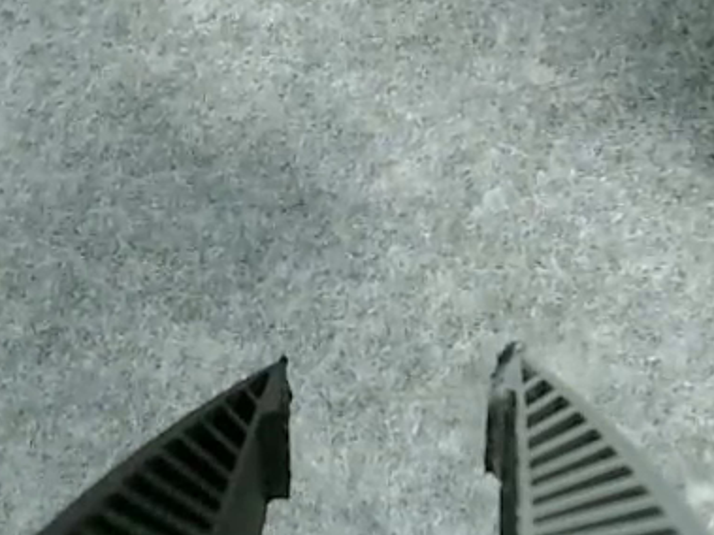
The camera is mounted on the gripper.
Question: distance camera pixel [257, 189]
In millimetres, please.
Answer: 215

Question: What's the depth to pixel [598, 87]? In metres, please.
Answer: 0.20

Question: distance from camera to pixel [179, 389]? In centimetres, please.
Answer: 21

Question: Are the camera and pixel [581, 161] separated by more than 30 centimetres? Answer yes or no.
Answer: No.

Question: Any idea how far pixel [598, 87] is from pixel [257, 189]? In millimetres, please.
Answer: 86

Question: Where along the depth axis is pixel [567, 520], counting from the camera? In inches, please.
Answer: 4

